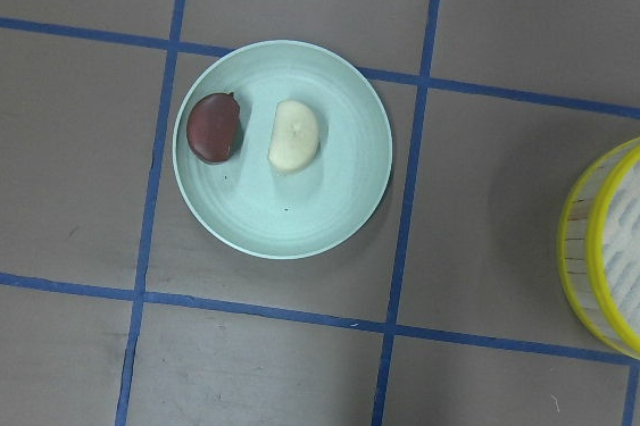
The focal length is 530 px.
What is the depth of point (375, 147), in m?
0.496
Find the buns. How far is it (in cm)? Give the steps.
Position in the image: (296, 138)
Edges: (289, 171), (302, 103)
Apparent span = sqrt((302 - 289)**2 + (171 - 103)**2) = 69 px
Actual span ~ 6.2 cm
Distance = focal length * actual span / apparent span = 530 * 6.2 / 69 = 47.6 cm
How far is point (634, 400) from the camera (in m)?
0.513
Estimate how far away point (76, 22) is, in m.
0.503
